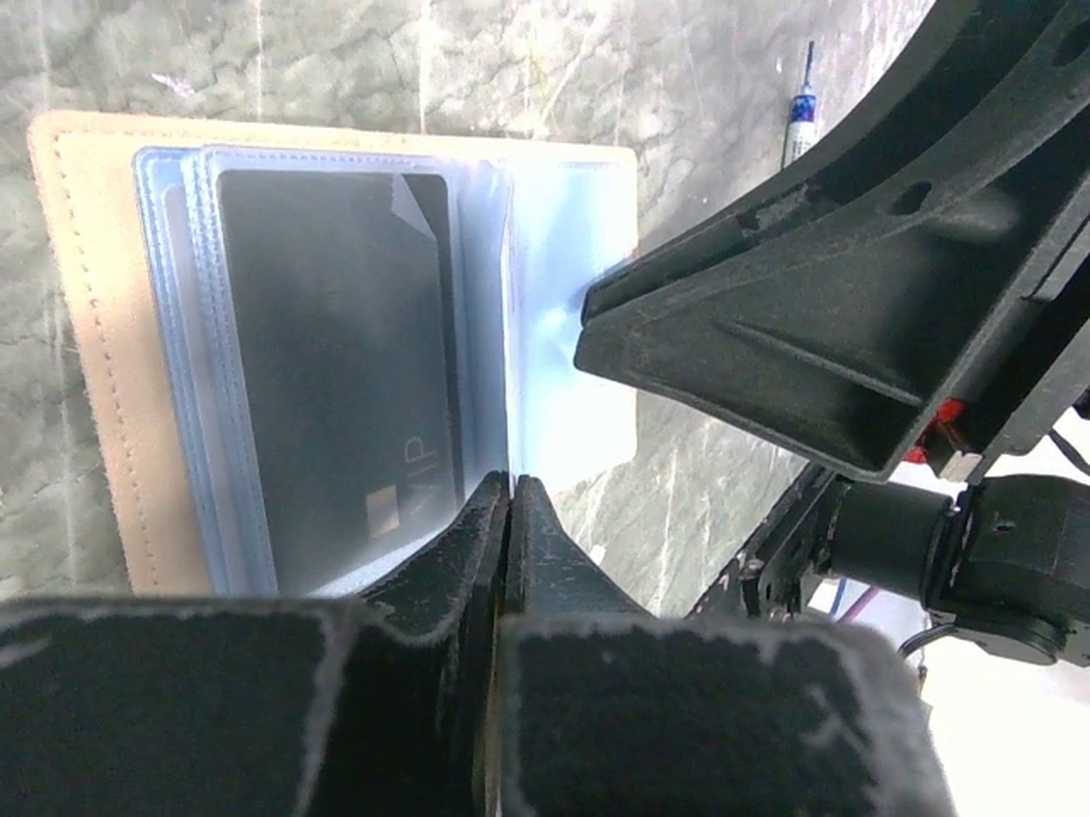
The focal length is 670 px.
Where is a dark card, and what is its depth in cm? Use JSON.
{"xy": [338, 256], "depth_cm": 13.2}
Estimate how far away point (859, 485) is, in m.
0.388
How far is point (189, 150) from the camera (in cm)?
11.9
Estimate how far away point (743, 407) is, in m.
0.166
